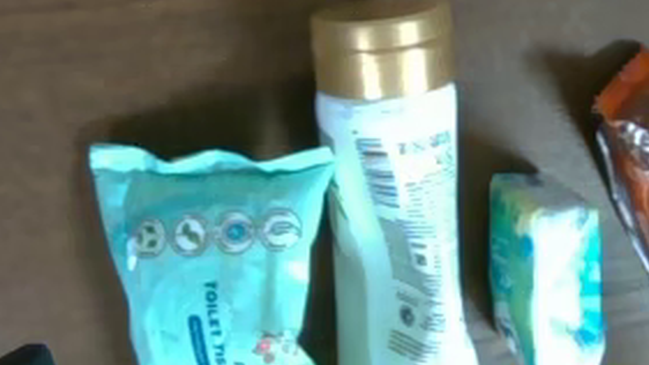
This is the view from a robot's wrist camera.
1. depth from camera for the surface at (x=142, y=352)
around 0.284 m
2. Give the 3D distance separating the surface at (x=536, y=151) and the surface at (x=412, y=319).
around 0.095 m
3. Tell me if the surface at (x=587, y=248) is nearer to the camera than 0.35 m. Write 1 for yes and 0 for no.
1
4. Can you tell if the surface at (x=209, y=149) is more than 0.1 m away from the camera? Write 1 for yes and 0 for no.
1
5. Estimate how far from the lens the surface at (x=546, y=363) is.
around 0.287 m
